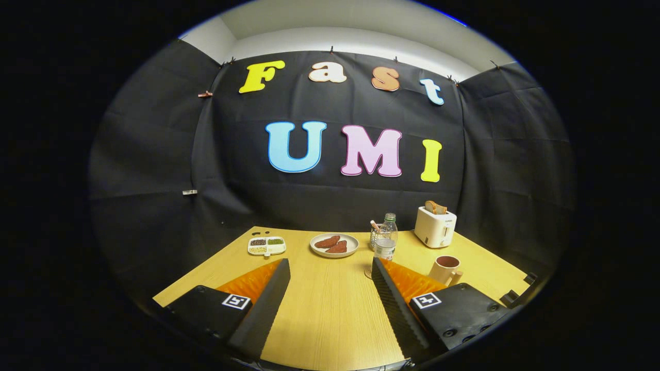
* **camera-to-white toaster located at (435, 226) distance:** 59.9 cm
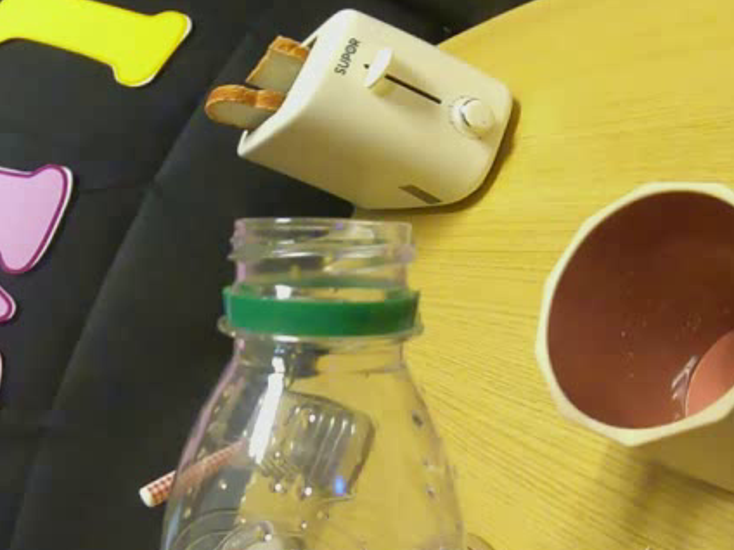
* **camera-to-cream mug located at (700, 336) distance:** 20.2 cm
